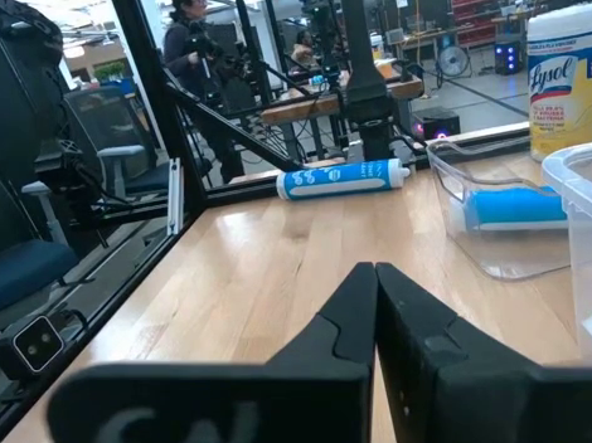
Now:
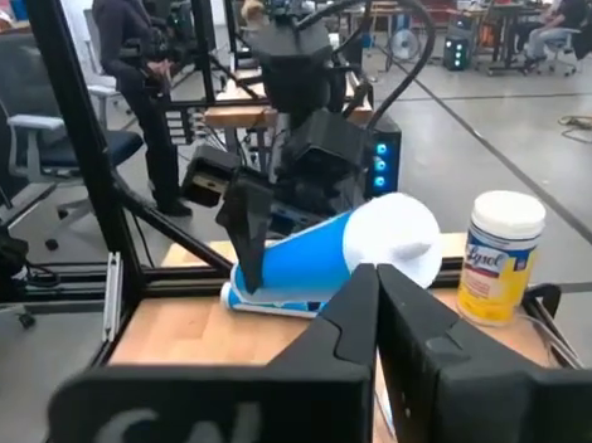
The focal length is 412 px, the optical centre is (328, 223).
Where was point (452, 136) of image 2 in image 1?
hidden
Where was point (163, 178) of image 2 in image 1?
hidden
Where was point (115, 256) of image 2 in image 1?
[175, 161]
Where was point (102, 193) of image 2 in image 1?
[158, 92]
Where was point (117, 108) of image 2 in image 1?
hidden
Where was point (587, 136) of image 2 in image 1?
out of view
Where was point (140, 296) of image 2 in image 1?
[203, 207]
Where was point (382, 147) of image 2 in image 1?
[441, 133]
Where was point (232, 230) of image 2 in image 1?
moved
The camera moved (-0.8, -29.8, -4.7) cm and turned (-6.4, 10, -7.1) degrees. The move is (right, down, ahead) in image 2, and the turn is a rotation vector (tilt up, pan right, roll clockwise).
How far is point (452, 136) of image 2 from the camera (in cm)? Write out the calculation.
In image 1: hidden, so can't triangulate
Estimated depth ≈ 401.4 cm
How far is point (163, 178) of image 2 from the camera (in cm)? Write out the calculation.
In image 1: hidden, so can't triangulate
Estimated depth ≈ 246.7 cm
